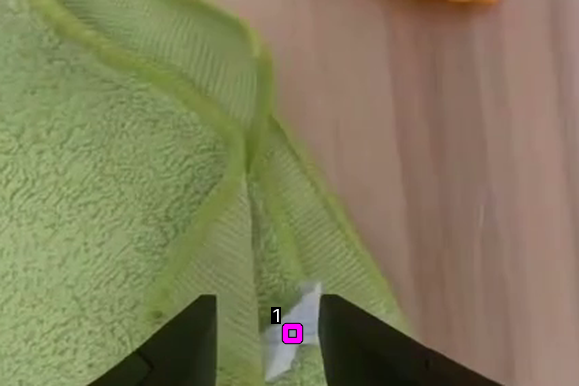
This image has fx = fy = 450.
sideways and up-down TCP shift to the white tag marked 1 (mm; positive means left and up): [-8, -22]
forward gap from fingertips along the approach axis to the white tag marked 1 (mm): 24
